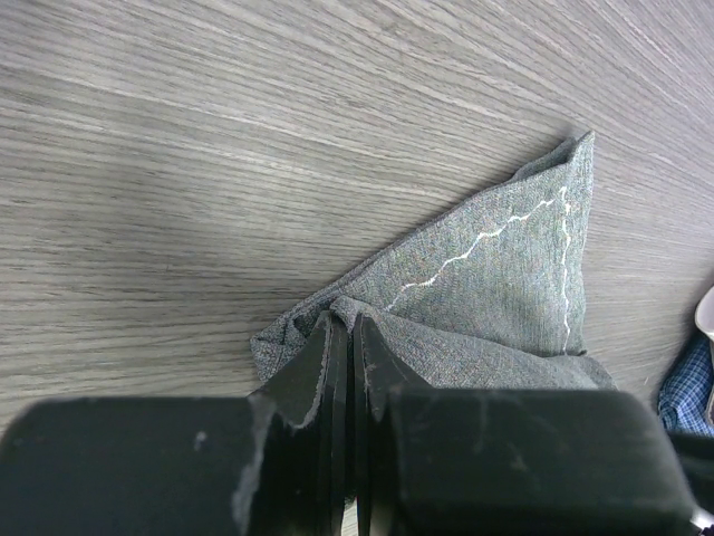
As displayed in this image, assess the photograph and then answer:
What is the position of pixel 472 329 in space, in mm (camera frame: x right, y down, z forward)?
(56, 29, 214)

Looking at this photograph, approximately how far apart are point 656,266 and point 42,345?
397 mm

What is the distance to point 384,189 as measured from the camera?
0.521 ft

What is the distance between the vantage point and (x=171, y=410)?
3.3 cm

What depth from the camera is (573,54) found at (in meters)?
0.20

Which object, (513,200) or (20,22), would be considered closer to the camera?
(20,22)

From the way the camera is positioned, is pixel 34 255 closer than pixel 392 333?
Yes

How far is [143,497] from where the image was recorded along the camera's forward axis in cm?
2.9

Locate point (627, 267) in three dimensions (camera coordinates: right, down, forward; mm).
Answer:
(194, -2, 312)

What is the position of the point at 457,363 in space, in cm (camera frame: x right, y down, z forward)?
(4.3, 4.0, 19.0)

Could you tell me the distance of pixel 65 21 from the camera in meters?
0.09

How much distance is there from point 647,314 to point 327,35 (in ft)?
1.20

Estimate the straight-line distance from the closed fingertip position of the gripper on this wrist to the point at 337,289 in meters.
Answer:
0.01

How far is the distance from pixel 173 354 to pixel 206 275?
0.084 ft

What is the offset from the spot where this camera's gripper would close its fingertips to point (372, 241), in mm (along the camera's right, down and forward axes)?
(8, -29, 13)

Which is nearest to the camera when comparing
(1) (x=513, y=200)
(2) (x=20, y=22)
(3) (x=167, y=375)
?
(2) (x=20, y=22)

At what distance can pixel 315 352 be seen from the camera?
105mm

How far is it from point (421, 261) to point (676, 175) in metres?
0.26

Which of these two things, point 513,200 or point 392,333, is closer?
point 392,333

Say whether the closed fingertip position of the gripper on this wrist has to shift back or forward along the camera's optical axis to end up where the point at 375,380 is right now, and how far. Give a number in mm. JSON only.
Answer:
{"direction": "back", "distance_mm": 61}

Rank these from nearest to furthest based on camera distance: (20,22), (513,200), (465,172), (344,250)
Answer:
(20,22) < (344,250) < (465,172) < (513,200)

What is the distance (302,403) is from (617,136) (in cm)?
25.5

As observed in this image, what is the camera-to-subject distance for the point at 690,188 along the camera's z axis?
1.115ft

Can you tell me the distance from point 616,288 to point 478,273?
0.17 metres

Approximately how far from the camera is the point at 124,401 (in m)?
0.03

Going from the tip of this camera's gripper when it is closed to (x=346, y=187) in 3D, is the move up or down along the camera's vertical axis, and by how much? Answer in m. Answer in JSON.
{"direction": "up", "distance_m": 0.046}

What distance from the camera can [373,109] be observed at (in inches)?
5.75
